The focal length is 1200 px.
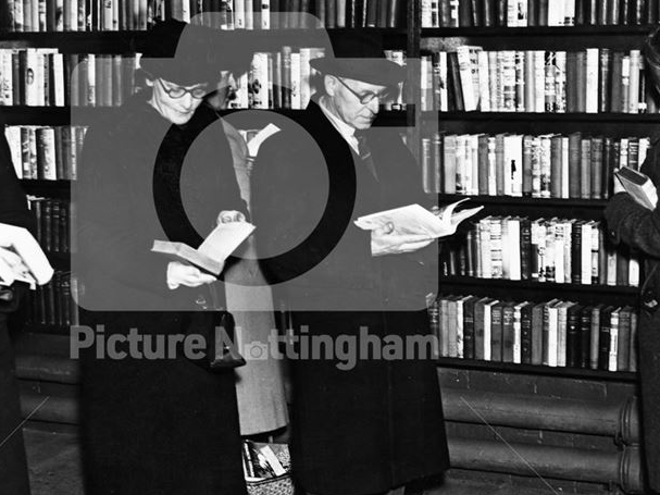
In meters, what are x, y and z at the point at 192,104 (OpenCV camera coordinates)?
(-0.39, -0.40, 3.34)

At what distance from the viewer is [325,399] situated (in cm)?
344

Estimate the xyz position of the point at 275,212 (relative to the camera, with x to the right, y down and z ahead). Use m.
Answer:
(-0.15, -0.10, 3.38)

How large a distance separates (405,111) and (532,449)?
4.75 ft

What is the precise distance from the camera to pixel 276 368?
4.26 m

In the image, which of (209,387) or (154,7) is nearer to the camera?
(209,387)

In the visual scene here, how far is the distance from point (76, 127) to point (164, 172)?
2.28m

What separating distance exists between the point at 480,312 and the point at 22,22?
2477mm

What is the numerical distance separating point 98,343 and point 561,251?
89.0 inches

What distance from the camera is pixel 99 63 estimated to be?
535 cm

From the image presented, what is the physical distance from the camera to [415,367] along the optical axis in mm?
3531

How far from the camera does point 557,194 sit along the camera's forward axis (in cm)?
486

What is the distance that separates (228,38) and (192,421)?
4.29 ft

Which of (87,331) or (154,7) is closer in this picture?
(87,331)

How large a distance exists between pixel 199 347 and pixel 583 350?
2.11 metres

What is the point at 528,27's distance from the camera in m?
4.78

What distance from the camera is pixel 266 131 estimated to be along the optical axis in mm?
3594

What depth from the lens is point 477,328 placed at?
4.98 meters

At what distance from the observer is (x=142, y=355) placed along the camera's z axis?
325 cm

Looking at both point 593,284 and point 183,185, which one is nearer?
point 183,185

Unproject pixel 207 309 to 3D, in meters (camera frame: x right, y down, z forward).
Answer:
(-0.33, 0.17, 3.24)
